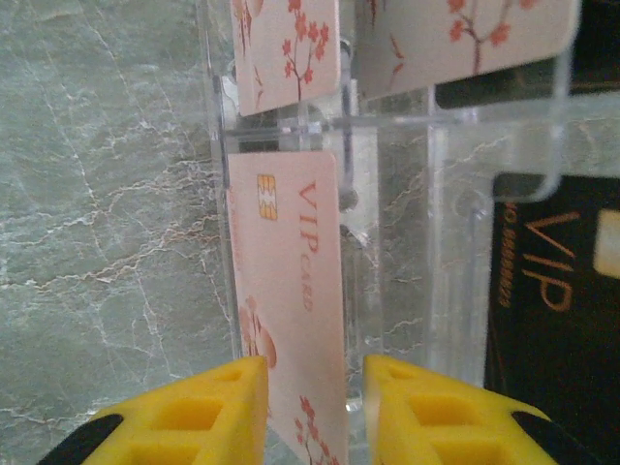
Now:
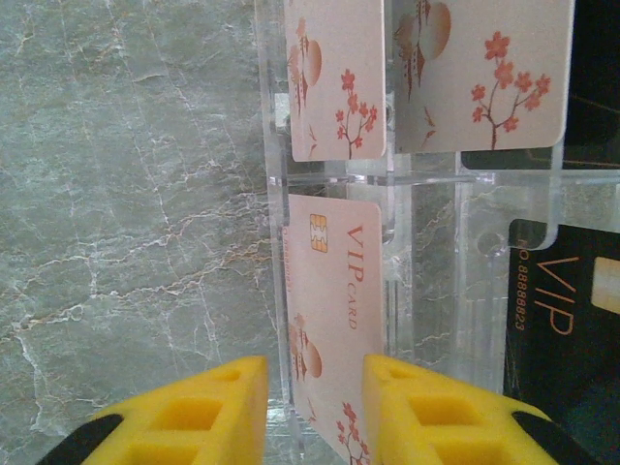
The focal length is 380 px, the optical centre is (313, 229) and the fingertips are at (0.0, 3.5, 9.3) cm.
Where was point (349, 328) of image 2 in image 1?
[304, 310]
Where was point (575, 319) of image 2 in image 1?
[573, 290]
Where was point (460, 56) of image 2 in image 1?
out of view
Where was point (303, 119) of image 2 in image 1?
[248, 61]
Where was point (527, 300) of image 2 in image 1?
[514, 272]
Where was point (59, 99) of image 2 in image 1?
out of view
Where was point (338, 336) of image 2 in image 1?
[293, 319]
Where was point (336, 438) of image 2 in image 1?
[294, 437]
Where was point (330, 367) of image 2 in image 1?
[285, 356]
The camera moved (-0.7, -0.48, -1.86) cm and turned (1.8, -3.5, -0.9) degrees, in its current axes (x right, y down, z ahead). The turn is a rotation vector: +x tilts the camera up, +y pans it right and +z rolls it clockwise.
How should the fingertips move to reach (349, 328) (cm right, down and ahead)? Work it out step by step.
Same point in image 1: (304, 310)
Lens distortion: small
Without the rotation = (304, 310) rotated by (-1.8, 3.5, 0.9) degrees = (326, 323)
Shift in x = 326 - 349 = -23 px
Pixels from centre = 326 - 313 = 13 px
Depth = (focal length * move right - pixels from centre * move ahead) / shift = (380 * (-0.7) - 13 * (-1.86)) / (-23) = (-266 - (-24.18)) / (-23) = -241.82 / (-23) = 10.5 cm
Right of the camera = (x - centre x) * depth / focal length = (349 - 313) * 10.5 / 380 = 1.0 cm
Down from the camera = (y - centre y) * depth / focal length = (328 - 229) * 10.5 / 380 = 2.7 cm
Offset = (right, down, depth) - fingertips = (1.0, 2.7, 10.5) - (0.0, 3.5, 9.3) = (1.0, -0.8, 1.2) cm
Between the fingers? maybe
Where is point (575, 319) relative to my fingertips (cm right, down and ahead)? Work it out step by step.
Same point in image 1: (573, 290)
Lens distortion: small
Without the rotation = (573, 290) rotated by (-1.8, 3.5, 0.9) degrees = (609, 310)
Shift in x = 609 - 575 = 34 px
Pixels from centre = 609 - 313 = 296 px
Depth = (focal length * move right - pixels from centre * move ahead) / shift = (380 * (-0.7) - 296 * (-1.86)) / 34 = (-266 - (-550.56)) / 34 = 284.56 / 34 = 8.4 cm
Right of the camera = (x - centre x) * depth / focal length = (575 - 313) * 8.4 / 380 = 5.8 cm
Down from the camera = (y - centre y) * depth / focal length = (319 - 229) * 8.4 / 380 = 2.0 cm
Offset = (right, down, depth) - fingertips = (5.8, 2.0, 8.4) - (0.0, 3.5, 9.3) = (5.8, -1.5, -0.9) cm
Between the fingers? no
